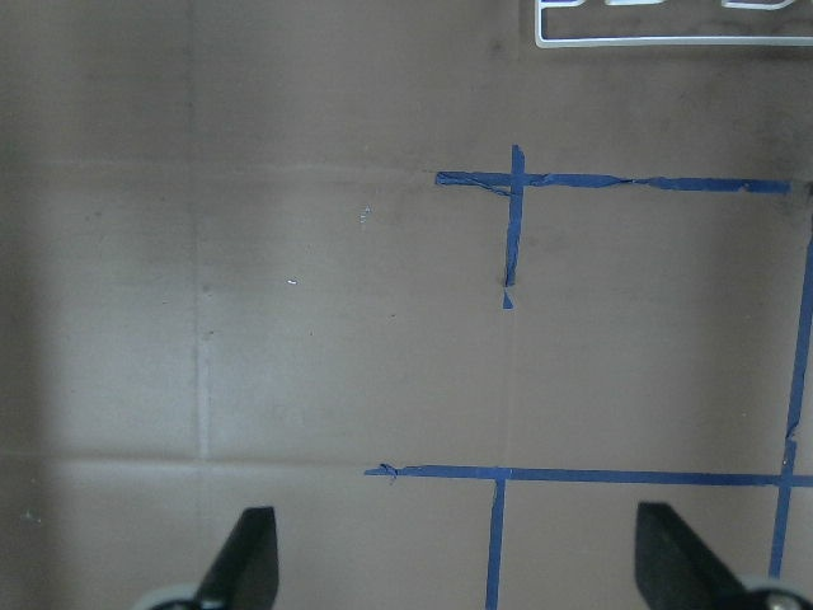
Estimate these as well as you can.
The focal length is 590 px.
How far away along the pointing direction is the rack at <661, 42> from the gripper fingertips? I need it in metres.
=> 0.31 m
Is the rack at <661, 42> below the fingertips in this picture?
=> no
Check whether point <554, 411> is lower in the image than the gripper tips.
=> no
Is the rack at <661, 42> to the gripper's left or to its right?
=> right
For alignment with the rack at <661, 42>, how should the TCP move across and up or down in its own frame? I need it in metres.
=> right by 0.18 m, then up by 0.22 m
